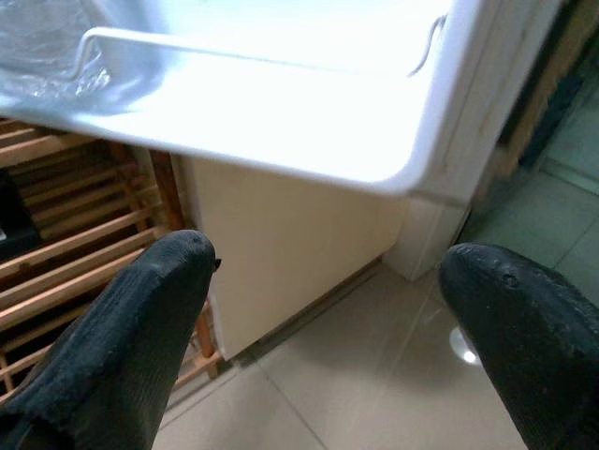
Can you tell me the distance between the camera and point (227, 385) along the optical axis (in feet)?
2.646

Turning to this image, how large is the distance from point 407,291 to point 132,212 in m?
0.692

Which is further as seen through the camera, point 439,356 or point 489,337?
point 439,356

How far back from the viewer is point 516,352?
0.244ft

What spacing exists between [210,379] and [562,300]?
85.1 centimetres

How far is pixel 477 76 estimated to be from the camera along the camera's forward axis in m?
0.185

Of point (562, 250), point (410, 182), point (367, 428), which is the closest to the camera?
point (410, 182)

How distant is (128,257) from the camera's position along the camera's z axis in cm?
52.0

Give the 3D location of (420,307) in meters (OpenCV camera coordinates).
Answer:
(0.299, 0.210, 0.932)

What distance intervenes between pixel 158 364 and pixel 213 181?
0.435m

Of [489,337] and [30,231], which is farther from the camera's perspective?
[30,231]

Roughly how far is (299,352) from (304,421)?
14.0 centimetres

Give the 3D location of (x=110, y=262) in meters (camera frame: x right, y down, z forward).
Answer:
(-0.251, 0.056, 0.509)

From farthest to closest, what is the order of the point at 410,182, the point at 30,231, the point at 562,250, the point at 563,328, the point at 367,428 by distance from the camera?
the point at 562,250 → the point at 367,428 → the point at 30,231 → the point at 410,182 → the point at 563,328

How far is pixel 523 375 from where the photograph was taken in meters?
0.073

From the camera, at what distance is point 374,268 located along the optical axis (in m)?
1.011

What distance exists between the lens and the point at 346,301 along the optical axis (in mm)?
942

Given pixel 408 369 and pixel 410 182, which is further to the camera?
pixel 408 369

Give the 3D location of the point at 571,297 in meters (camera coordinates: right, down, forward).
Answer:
(0.048, 0.013, 0.067)

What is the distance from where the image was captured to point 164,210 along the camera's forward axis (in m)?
0.521

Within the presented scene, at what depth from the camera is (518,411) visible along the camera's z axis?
0.249 ft

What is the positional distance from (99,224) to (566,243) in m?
1.153
